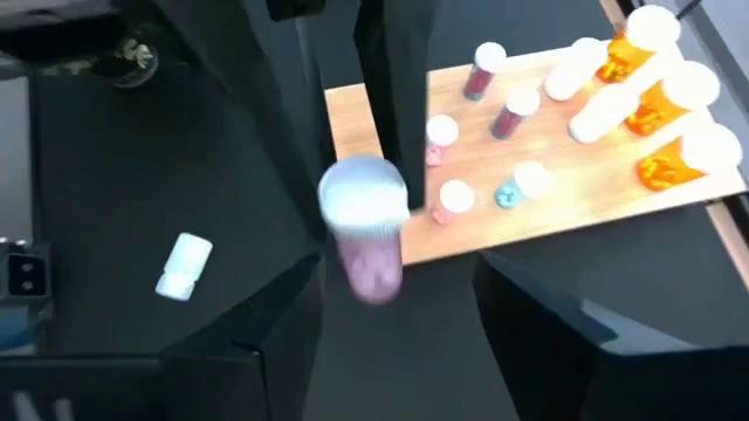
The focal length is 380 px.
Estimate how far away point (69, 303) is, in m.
0.39
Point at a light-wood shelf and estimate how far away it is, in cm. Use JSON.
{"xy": [562, 222], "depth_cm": 36.7}
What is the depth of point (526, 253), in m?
0.40
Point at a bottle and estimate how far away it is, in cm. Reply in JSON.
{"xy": [373, 268], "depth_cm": 11.9}
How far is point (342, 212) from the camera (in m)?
0.10
